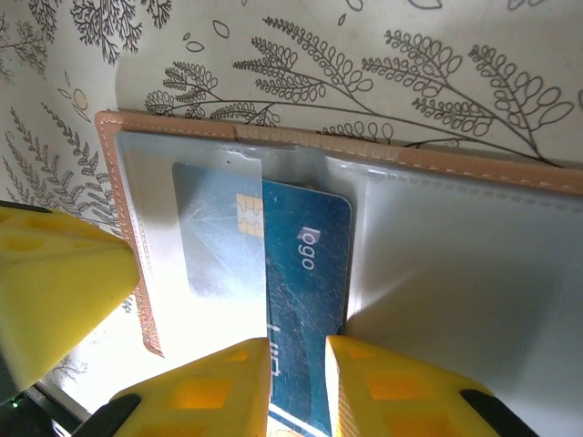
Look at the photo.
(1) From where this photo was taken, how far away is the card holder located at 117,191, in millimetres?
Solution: 128 millimetres.
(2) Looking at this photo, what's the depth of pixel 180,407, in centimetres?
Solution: 6.4 centimetres.
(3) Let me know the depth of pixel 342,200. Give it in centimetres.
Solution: 7.7 centimetres.
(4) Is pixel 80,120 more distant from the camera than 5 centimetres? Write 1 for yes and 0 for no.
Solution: 1
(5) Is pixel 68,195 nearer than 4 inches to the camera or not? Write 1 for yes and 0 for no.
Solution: 0
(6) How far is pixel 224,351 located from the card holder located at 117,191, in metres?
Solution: 0.078 metres.
